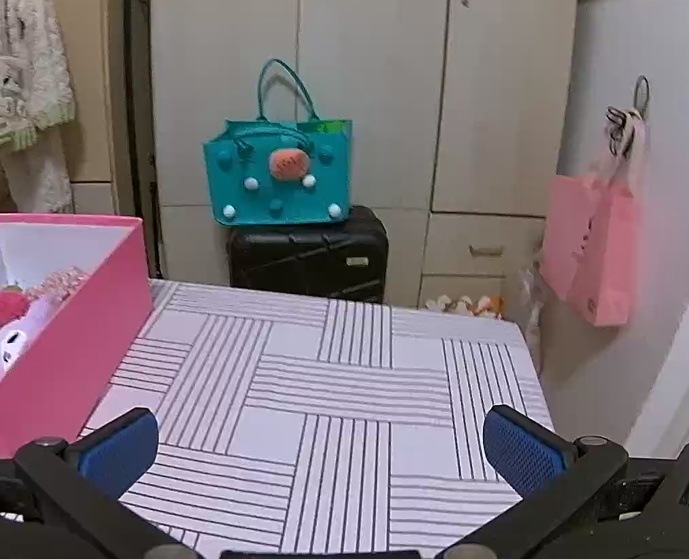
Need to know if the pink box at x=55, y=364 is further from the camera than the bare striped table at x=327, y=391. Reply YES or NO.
NO

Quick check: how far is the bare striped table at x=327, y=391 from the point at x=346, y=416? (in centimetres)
3.5

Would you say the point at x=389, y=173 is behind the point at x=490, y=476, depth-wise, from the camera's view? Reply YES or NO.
YES

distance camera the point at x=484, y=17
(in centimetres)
108.0

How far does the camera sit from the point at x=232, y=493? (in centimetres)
33.2

